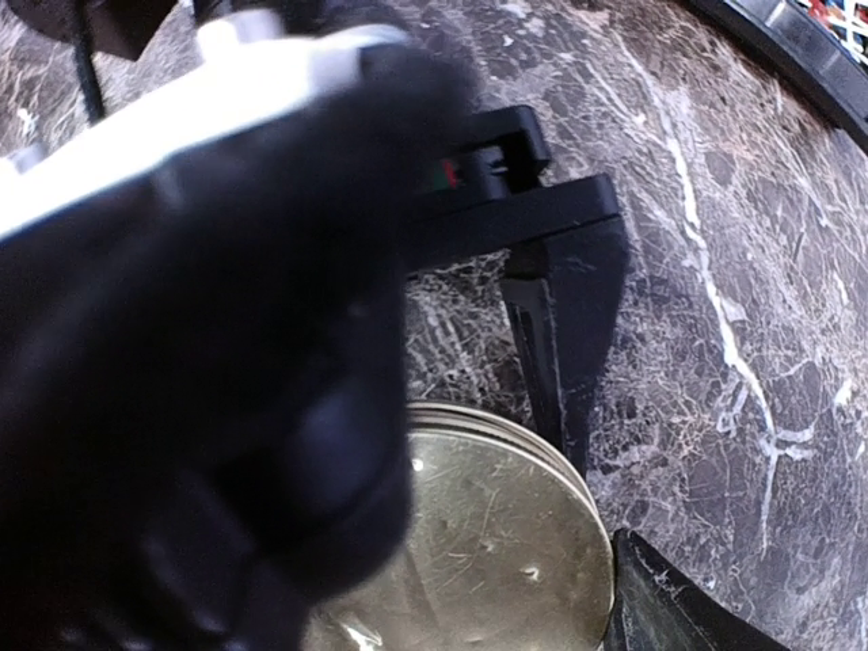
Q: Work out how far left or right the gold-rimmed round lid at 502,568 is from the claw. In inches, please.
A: Something like 0.6 inches right.
